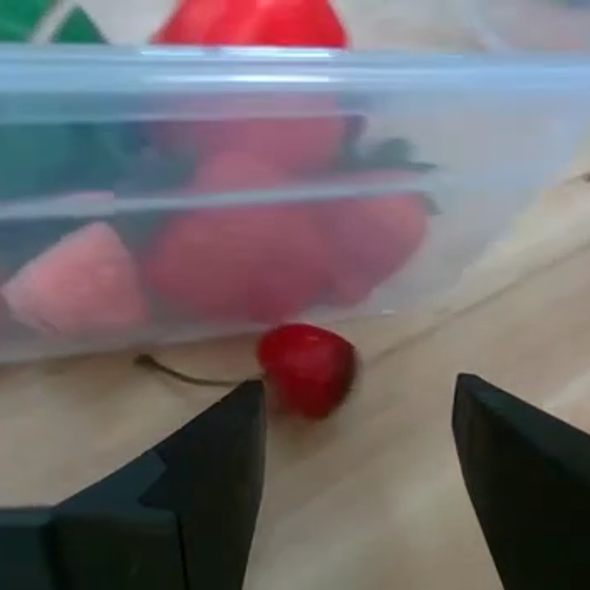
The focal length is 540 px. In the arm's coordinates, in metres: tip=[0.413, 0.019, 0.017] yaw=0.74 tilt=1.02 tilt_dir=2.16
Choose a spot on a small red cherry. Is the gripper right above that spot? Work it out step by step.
Small red cherry: pixel (309, 369)
Spot straight below the gripper: (326, 448)
Error right in the image ≈ -0.008 m
Error up in the image ≈ 0.010 m
Image right, in the arm's axes = (cos(yaw), sin(yaw)) = (cos(0.74), sin(0.74)) = (0.738, 0.674)
Image up, in the arm's axes = (-sin(yaw), cos(yaw)) = (-0.674, 0.738)
Move = error right × image right + error up × image up = -0.008 × (0.738, 0.674) + 0.010 × (-0.674, 0.738) = (-0.013, 0.002) m
New position = tip + move = (0.413, 0.019) + (-0.013, 0.002) = (0.400, 0.021) m
Length of the move = √((-0.013)² + 0.002²) = 0.013 m
Lined up (within 0.02 m)? 0.013 < 0.02, so yes
